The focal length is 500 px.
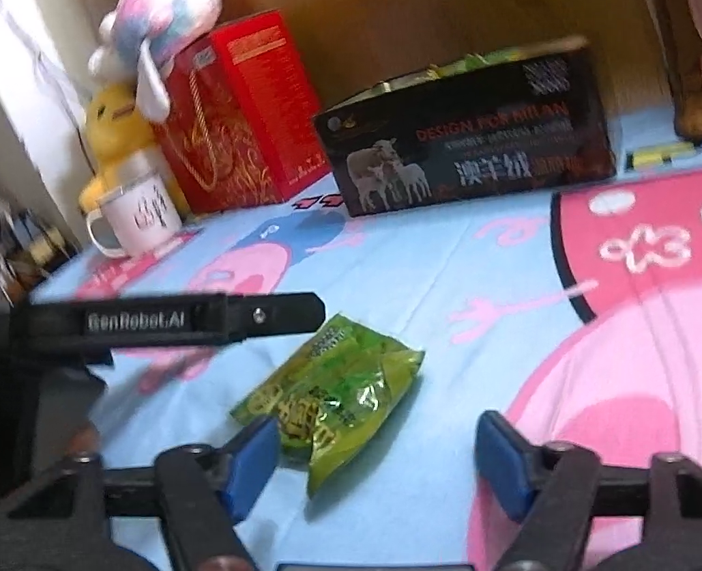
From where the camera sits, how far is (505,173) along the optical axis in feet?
1.021

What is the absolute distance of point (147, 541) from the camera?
0.541ft

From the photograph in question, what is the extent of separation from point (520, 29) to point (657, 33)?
5.23 inches

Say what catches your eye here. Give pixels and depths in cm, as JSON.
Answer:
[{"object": "plush toy", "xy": [162, 16], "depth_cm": 47.5}, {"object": "white mug", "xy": [138, 211], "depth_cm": 57.2}, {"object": "green snack packet", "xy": [336, 388], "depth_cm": 19.4}, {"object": "cartoon-print sheet", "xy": [435, 289], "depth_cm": 25.3}]

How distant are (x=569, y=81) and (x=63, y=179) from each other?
0.884 meters

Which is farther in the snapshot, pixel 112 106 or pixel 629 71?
pixel 112 106

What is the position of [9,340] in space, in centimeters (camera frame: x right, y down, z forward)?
(-12.6, 1.9, 15.6)

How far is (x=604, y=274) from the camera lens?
8.01 inches

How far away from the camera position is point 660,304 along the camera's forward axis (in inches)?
6.76

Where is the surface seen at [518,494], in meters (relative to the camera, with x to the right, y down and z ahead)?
(0.035, 0.043, 0.096)

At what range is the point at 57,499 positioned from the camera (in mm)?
73

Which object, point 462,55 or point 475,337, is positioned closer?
point 475,337

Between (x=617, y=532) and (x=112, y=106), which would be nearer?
(x=617, y=532)

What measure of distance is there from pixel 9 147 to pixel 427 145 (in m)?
0.874

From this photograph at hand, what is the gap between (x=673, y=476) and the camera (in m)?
0.073

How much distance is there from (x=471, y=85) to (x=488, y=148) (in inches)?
1.65

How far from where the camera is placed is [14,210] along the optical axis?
3.035ft

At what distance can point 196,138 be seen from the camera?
0.563m
